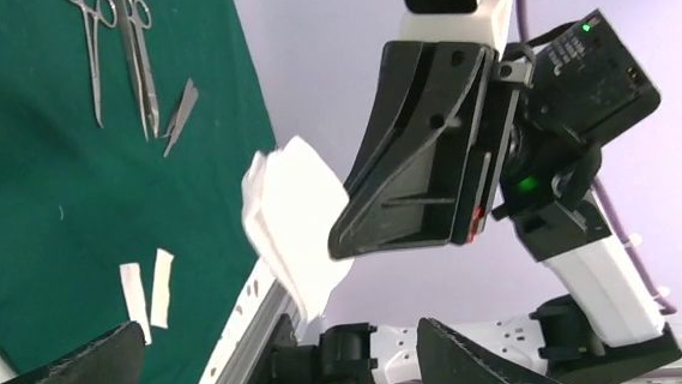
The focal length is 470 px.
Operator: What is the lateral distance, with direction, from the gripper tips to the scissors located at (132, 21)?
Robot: 15.2 cm to the left
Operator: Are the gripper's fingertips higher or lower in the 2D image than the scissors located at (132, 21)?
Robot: Lower
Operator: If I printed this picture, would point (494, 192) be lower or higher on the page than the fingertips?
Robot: Higher
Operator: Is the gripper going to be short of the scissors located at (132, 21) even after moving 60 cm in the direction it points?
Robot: No
